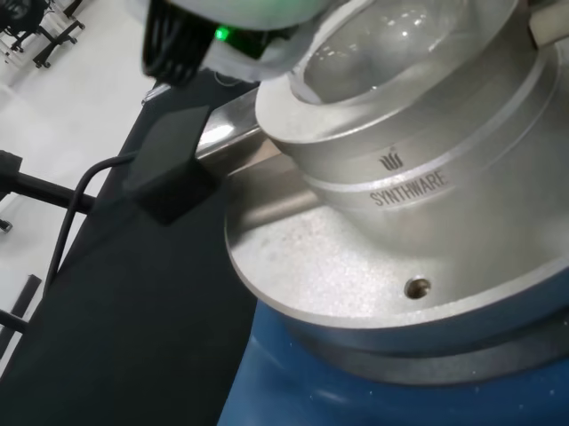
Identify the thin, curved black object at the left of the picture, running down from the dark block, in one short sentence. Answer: It is a black cable.
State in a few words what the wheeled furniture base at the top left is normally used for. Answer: Letting a chair roll around
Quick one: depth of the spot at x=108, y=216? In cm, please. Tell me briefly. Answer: The camera is 47.5 cm from the spot at x=108, y=216.
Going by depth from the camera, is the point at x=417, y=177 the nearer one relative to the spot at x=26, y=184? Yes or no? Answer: yes
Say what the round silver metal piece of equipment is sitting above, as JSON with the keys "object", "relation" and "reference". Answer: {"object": "round silver metal piece of equipment", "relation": "on", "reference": "blue surface"}
